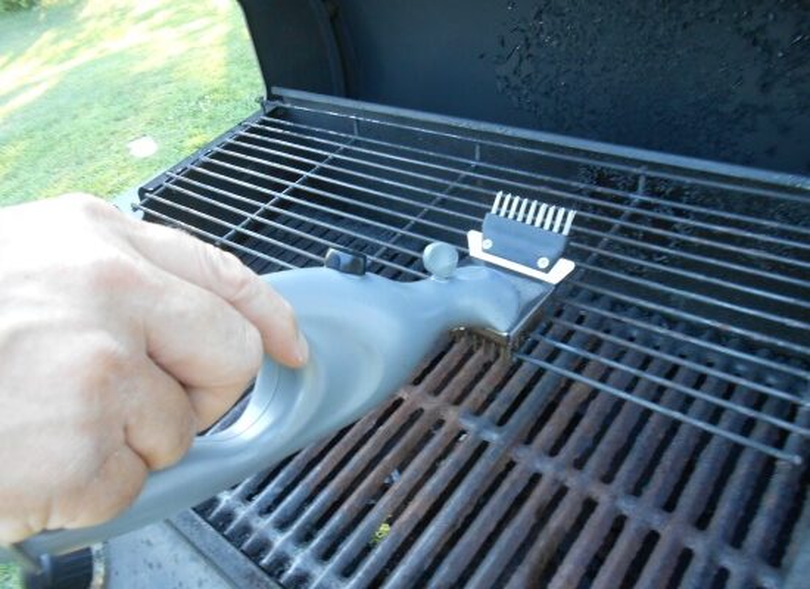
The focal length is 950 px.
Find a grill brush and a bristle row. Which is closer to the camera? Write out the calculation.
Grill brush: at (352, 352), depth ≈ 47.5 cm
Bristle row: at (533, 212), depth ≈ 58.0 cm
Depths: 47.5 < 58.0
Closer: grill brush
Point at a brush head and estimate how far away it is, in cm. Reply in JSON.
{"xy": [526, 231], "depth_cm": 55.8}
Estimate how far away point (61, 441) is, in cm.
34.1
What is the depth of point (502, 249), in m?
0.559
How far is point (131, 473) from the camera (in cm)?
36.5
